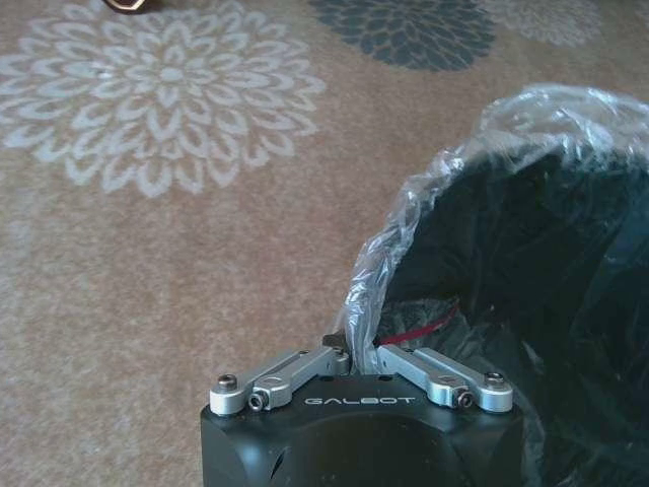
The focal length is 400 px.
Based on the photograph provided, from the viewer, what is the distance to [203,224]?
0.465 m

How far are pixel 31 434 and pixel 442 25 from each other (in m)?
0.871

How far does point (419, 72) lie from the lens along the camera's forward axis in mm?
680

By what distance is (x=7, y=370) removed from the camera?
35.7 centimetres

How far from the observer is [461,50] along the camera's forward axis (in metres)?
0.737

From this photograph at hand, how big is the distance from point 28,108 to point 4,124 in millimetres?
36

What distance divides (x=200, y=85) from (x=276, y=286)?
33.5 centimetres

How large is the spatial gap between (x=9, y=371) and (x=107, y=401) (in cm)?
9.2

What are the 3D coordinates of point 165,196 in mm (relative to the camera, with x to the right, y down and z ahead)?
(-192, -64, 475)

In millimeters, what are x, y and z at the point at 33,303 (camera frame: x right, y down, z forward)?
(-287, 53, 389)

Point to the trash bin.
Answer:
(527, 305)

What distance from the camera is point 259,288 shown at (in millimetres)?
438

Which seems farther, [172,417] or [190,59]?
[190,59]

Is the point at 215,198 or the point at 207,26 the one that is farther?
the point at 207,26

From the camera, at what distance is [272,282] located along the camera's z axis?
444mm

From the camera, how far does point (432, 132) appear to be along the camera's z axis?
0.611m

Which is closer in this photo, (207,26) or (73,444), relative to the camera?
(73,444)

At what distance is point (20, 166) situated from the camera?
0.462 metres
